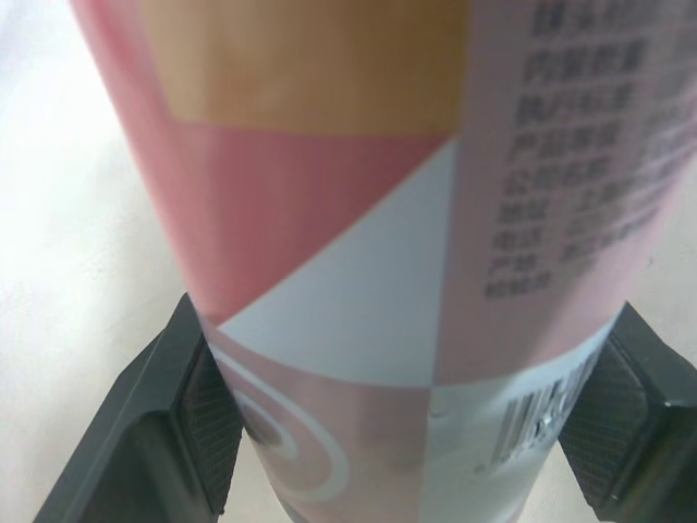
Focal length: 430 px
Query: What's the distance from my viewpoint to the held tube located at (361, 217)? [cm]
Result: I'd estimate 4.8 cm.
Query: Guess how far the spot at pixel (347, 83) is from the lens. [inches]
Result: Roughly 1.6 in.
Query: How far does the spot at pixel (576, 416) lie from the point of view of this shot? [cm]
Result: It's about 6.8 cm away.
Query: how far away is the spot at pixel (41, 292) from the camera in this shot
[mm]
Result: About 123 mm.
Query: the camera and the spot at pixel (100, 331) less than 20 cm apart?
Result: Yes
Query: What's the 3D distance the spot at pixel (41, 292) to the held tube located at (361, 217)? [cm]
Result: Close to 11.9 cm.
